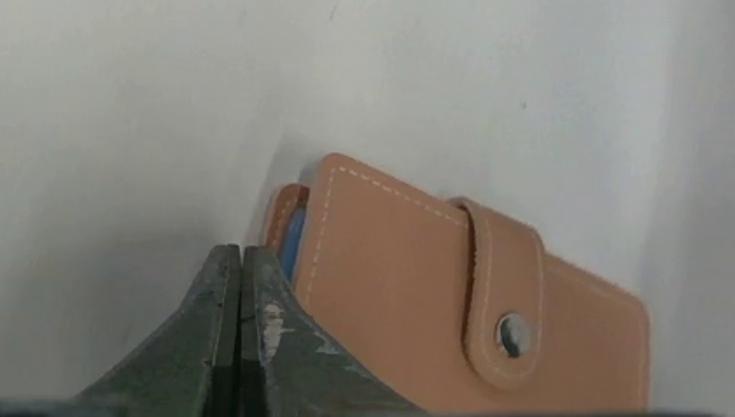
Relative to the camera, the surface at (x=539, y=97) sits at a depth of 0.22 metres.
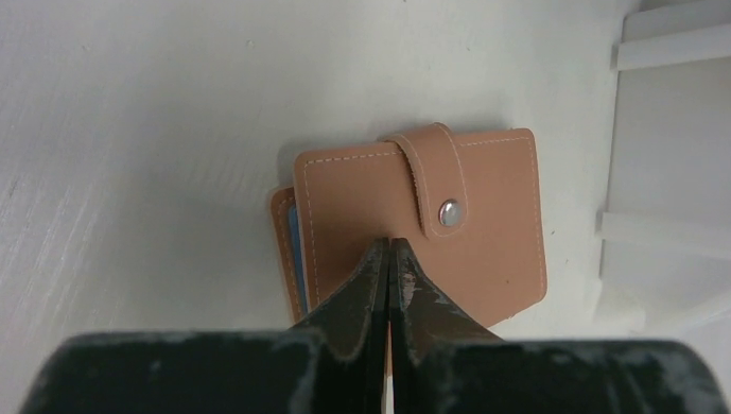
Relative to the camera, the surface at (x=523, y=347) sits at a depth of 0.03 metres.
